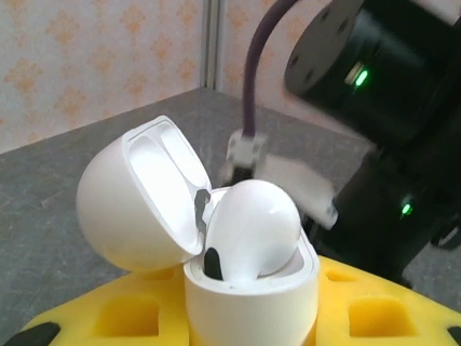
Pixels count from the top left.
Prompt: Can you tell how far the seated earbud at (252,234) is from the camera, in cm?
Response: 6.4

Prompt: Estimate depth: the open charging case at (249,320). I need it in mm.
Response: 57

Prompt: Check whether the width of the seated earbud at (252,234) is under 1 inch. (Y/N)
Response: Y

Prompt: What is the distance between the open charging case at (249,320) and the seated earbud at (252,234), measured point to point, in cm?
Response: 1.2

